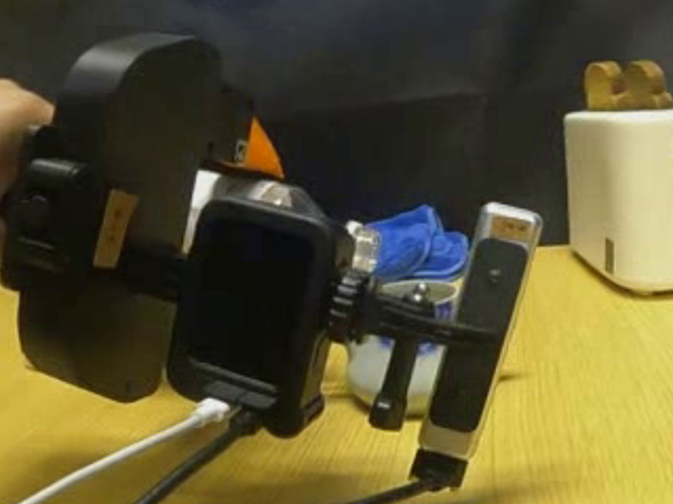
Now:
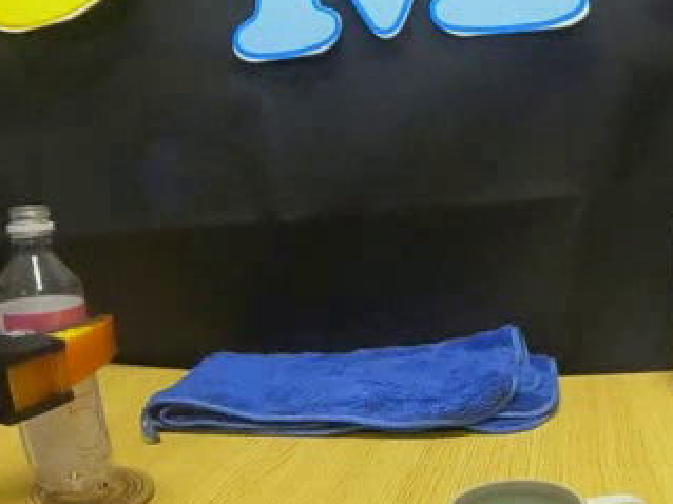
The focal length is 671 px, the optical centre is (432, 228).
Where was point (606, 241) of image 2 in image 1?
[506, 133]
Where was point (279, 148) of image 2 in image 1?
[223, 65]
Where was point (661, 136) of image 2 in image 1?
[553, 43]
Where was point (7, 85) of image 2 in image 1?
out of view
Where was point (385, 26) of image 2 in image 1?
out of view
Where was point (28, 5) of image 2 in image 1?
out of view
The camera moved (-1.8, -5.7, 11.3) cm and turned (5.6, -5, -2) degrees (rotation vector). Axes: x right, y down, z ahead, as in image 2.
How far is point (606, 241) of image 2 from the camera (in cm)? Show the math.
In image 1: (506, 133)
Lens distortion: too large to triangulate
Estimated depth ~ 61.8 cm
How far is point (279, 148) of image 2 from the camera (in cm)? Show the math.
In image 1: (223, 65)
Lens distortion: too large to triangulate
Estimated depth ~ 64.6 cm
